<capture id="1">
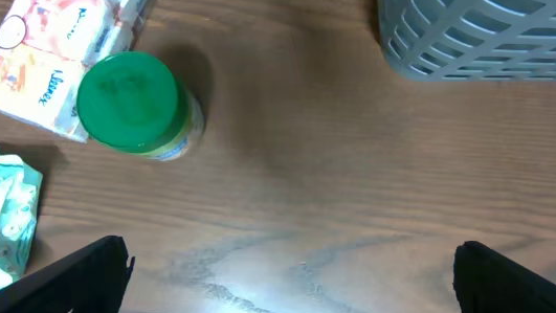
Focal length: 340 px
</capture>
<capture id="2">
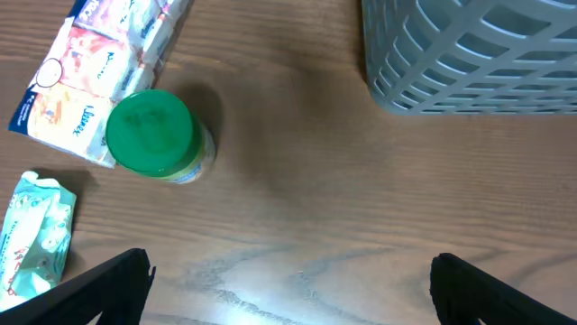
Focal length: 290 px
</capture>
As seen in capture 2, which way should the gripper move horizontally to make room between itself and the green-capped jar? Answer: right
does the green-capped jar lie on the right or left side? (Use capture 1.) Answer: left
